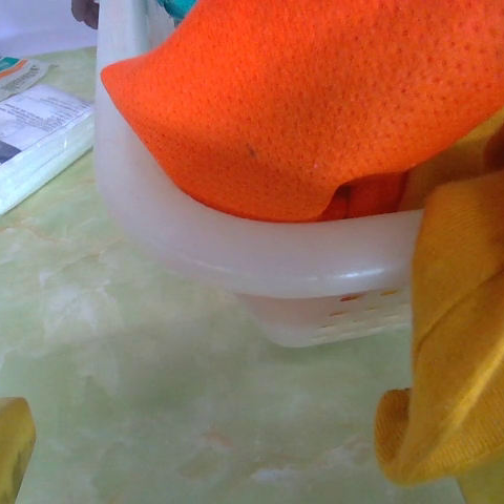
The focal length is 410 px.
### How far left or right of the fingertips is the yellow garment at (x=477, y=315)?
Something like 35 mm right.

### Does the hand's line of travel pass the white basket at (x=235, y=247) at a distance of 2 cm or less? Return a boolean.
false

